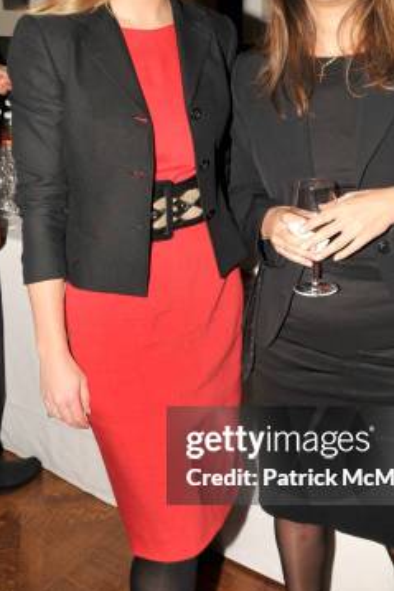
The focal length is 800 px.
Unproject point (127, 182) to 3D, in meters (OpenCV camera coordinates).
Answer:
(-0.13, -0.21, 1.54)

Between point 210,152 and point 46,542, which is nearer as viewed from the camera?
point 210,152

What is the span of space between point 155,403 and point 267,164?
55cm

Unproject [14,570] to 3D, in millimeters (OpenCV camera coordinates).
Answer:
(-559, 841, 2511)

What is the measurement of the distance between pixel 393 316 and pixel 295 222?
0.94 ft

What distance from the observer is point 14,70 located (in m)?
1.54

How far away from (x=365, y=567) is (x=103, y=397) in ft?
3.26

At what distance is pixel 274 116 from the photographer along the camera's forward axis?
5.25 ft

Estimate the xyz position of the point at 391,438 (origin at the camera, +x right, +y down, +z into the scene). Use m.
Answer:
(0.40, 0.29, 1.64)

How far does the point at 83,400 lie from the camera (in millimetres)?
1620

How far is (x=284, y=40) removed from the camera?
1631 millimetres

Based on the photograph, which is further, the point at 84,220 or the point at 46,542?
the point at 46,542

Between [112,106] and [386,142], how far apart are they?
0.53 m

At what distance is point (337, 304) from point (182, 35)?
2.05 ft

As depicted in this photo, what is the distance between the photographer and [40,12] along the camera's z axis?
61.4 inches

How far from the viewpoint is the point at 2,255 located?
2.72 meters

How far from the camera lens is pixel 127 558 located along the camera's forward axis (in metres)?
2.56

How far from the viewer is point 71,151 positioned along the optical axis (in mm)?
1539

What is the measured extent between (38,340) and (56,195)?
291mm

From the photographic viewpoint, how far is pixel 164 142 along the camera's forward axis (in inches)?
62.2
